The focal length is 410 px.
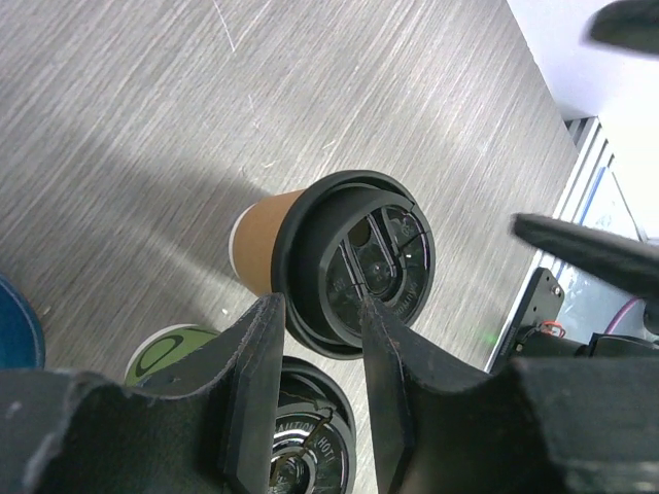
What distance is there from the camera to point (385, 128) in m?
0.31

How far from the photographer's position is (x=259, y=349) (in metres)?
0.09

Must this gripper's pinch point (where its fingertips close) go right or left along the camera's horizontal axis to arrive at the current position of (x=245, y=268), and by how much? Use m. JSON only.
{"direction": "left", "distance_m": 0.042}

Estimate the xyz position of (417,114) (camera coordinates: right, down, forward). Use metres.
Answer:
(0.070, -0.109, 0.326)

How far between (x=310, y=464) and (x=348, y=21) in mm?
271

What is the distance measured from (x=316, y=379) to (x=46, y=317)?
0.14m

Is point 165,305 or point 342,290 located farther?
point 165,305

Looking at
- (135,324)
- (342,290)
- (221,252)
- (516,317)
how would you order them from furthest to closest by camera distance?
(516,317) > (221,252) > (135,324) > (342,290)

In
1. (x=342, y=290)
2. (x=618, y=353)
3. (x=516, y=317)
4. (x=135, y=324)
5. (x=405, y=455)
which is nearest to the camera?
(x=405, y=455)

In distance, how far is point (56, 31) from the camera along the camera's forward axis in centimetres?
18.5

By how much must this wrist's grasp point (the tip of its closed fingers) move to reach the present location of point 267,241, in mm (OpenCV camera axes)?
(-24, -22, 27)

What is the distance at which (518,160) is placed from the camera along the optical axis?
1.368ft

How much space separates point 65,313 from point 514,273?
40.7cm

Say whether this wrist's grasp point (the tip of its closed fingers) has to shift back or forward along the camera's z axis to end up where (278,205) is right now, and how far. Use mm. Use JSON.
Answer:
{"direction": "forward", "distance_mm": 43}

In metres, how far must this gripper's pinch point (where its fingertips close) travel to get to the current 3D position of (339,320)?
0.02

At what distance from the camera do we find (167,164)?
0.722ft

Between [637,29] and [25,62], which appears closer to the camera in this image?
[637,29]

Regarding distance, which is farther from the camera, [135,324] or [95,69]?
[135,324]

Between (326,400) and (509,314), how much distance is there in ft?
1.15

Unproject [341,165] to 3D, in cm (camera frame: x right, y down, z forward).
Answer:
(0.8, -6.0, 28.8)

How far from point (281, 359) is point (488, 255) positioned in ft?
1.05

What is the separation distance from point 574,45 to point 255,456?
0.47m

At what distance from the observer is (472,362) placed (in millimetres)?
410

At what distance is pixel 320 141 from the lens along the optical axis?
275 mm

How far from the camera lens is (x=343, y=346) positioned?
0.19 meters

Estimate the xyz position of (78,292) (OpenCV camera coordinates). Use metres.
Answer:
(-0.127, 0.022, 0.203)

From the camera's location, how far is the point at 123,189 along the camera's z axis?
0.21 metres
